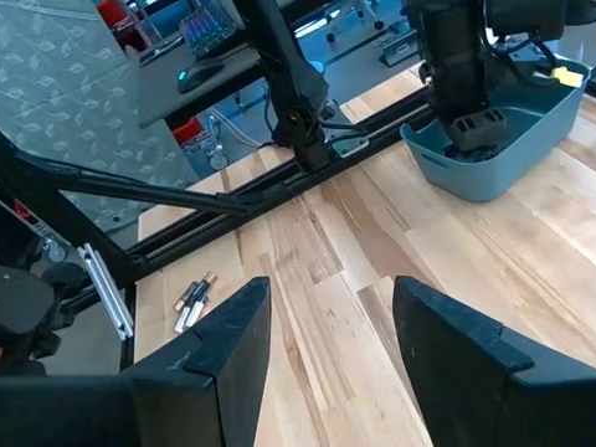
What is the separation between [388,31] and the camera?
9.105ft

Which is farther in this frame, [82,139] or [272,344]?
[82,139]

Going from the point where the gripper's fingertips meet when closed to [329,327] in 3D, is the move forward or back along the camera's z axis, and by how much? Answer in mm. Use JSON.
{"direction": "forward", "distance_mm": 356}

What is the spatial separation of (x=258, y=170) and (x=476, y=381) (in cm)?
68.8

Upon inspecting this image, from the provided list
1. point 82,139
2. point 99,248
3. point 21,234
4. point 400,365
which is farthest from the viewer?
point 21,234

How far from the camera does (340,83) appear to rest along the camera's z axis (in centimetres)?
256.1

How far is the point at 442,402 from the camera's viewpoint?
0.258 feet

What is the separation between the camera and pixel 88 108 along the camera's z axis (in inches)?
78.78

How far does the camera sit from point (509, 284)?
0.41 meters

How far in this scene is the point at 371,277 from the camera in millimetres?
487

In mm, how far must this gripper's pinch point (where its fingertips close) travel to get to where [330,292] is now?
395

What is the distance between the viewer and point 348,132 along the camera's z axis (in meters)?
0.65

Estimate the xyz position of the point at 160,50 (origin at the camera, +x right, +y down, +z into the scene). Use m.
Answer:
(-0.448, -0.565, 1.316)

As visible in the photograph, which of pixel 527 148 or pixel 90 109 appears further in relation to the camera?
pixel 90 109

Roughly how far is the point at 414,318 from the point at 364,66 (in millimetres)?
2725

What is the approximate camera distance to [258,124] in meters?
2.54

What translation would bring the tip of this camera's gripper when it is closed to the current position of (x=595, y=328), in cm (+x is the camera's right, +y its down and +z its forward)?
(25.3, 7.5, 24.6)

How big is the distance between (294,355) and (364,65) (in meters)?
2.47

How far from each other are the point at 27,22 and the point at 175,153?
848 mm

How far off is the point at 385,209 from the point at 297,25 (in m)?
0.59

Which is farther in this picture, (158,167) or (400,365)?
(158,167)

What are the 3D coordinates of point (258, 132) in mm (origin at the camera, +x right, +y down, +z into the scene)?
(-239, -558, 2477)

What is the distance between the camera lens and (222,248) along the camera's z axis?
636 millimetres

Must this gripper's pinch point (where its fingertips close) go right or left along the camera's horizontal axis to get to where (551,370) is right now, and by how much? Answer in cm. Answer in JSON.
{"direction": "right", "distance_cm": 2.6}

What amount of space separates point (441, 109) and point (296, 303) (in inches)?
11.70

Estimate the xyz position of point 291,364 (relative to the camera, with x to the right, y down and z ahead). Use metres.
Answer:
(-0.008, 0.158, 0.453)

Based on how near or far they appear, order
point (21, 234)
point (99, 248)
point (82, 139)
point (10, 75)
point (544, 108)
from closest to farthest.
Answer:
point (544, 108)
point (99, 248)
point (10, 75)
point (82, 139)
point (21, 234)
